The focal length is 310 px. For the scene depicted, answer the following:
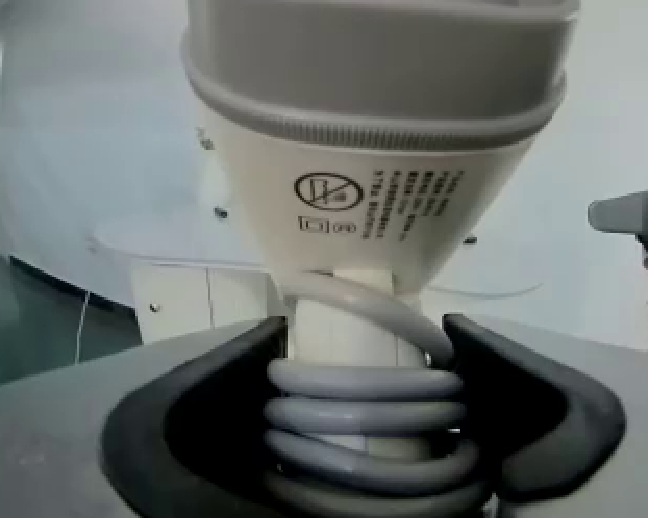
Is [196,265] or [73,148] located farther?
[73,148]

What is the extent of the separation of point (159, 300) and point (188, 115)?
800mm

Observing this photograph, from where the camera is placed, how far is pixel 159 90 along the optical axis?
1.170 meters

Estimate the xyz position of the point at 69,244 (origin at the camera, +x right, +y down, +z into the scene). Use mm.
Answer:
(-1529, 2, 1680)

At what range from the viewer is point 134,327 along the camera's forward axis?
170.0cm

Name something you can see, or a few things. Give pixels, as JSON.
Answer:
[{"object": "grey cord", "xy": [365, 454]}]

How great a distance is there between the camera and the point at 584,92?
0.752m

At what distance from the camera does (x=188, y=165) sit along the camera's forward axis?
124.9cm

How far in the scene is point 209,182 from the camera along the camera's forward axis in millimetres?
1008

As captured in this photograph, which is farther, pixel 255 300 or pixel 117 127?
pixel 117 127

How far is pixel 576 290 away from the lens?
1.016m

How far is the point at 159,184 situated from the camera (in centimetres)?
132.6

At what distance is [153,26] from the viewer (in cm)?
107.3

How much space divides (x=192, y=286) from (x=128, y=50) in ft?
4.044

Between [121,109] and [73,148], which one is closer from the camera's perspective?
[121,109]

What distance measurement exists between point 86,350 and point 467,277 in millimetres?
1814

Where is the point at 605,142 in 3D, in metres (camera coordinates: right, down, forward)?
(0.983, -0.343, 0.795)

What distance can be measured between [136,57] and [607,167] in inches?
79.72
